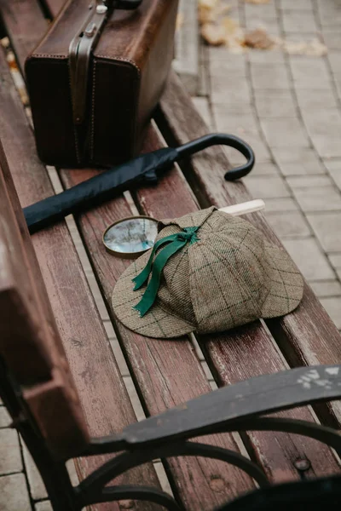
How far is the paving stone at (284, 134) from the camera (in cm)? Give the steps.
Endpoints: (264, 134), (305, 134)
Physical span: about 27.6 cm
Span in pixels = 305 - 264 = 41 px
Focal length: about 600 px
Depth = focal length * physical span / span in pixels = 600 * 27.6 / 41 = 403.9 cm
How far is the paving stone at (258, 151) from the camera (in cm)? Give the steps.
Endpoints: (248, 138), (261, 163)
Physical span: about 17.4 cm
Span in pixels = sqrt((261 - 248)^2 + (163 - 138)^2) = 28 px
Depth = focal length * physical span / span in pixels = 600 * 17.4 / 28 = 372.9 cm
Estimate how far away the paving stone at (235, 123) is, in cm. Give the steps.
Endpoints: (215, 124), (256, 126)
Physical span: about 27.8 cm
Span in pixels = sqrt((256 - 215)^2 + (126 - 124)^2) = 41 px
Depth = focal length * physical span / span in pixels = 600 * 27.8 / 41 = 406.8 cm
